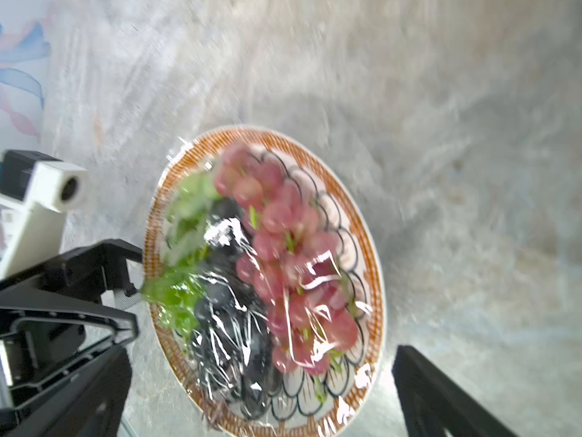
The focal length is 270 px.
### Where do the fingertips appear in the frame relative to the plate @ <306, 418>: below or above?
Above

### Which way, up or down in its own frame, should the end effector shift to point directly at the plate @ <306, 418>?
Down

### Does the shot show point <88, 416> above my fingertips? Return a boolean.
False

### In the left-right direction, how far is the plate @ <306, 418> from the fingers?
Right by 0.024 m

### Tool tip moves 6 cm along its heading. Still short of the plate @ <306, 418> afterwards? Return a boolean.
False

